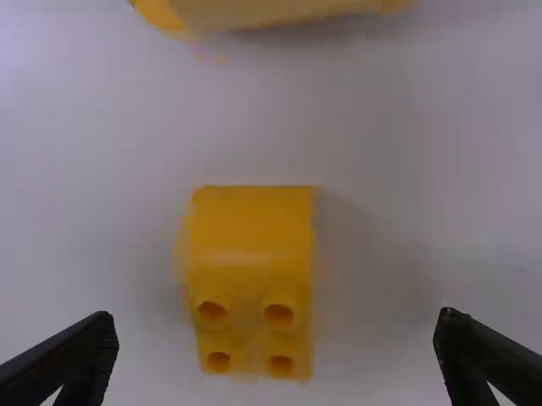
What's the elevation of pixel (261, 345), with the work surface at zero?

approx. 1 in

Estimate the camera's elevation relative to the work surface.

approx. 3 in

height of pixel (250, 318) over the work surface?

approx. 1 in

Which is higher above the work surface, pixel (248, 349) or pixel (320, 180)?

pixel (248, 349)

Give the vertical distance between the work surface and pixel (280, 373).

approx. 1 in

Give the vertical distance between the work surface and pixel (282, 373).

approx. 1 in

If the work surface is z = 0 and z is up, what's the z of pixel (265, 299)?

approx. 1 in

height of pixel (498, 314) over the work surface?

approx. 0 in

